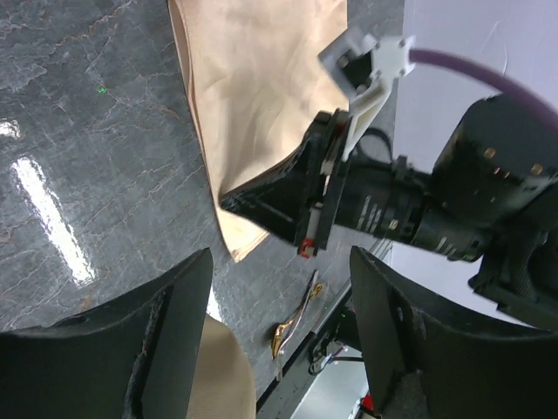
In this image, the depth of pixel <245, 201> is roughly 0.288 m.
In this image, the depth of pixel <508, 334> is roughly 0.060 m.
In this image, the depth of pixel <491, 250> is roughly 0.230 m.
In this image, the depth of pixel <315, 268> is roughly 0.533 m.
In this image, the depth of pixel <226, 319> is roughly 0.372 m.
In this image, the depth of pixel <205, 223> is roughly 0.310 m.
